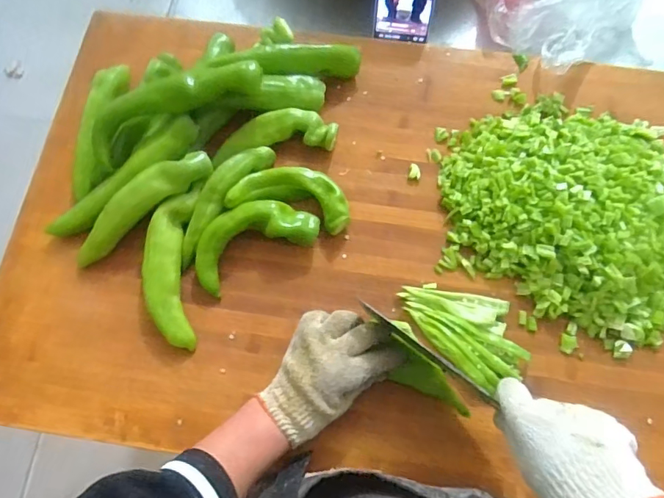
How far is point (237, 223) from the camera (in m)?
0.526
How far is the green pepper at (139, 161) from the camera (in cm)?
56.8
